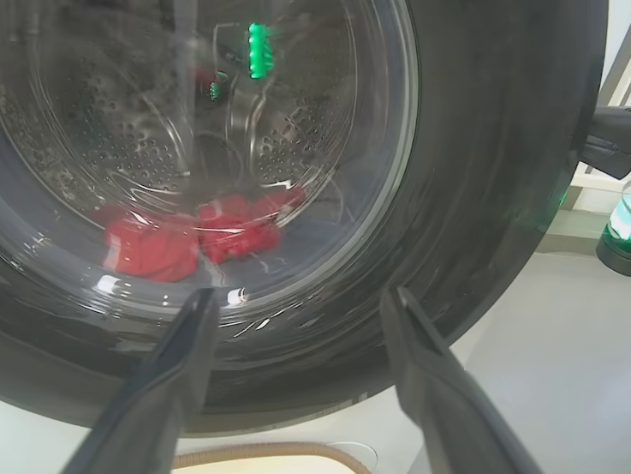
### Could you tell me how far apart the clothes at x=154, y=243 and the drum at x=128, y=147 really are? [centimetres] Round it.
In the real scene, the clothes at x=154, y=243 and the drum at x=128, y=147 are separated by 8 centimetres, point to point.

